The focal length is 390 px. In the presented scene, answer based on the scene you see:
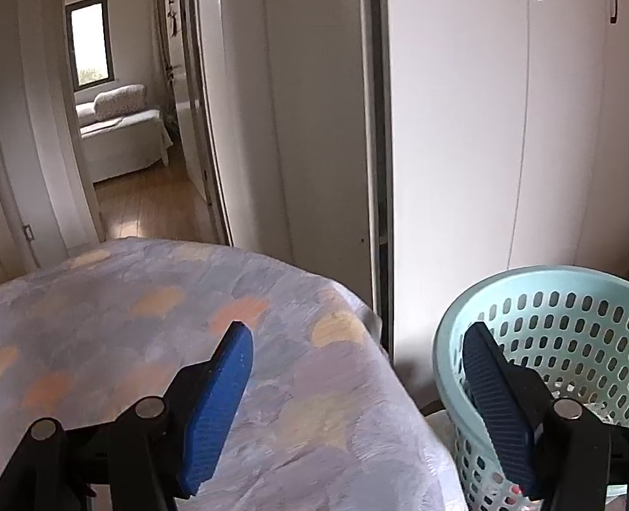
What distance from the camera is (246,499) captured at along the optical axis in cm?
19.9

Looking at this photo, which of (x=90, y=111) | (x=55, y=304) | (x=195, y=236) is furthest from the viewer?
(x=90, y=111)

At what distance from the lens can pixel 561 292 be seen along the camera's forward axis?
0.370 meters

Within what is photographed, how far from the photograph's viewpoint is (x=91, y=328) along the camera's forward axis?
339 millimetres

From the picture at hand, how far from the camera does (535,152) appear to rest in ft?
2.450

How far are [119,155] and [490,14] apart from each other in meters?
3.562

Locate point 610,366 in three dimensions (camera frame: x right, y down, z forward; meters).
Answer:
(0.335, 0.135, 0.346)

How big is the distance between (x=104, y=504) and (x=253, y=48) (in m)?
1.066

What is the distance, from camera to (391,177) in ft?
1.991

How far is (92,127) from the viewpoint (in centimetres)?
350.4

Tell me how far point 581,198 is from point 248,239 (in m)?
1.011

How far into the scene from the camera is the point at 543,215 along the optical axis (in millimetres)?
857

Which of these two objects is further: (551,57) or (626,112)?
(626,112)

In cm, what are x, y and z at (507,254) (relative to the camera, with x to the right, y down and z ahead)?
(45.5, 0.1, 85.2)

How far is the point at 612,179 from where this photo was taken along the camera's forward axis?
955 mm

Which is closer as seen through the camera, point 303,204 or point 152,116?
point 303,204

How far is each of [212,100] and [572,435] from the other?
109.0cm

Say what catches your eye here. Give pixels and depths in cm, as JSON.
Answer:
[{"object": "white wardrobe", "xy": [489, 75], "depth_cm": 60.2}]
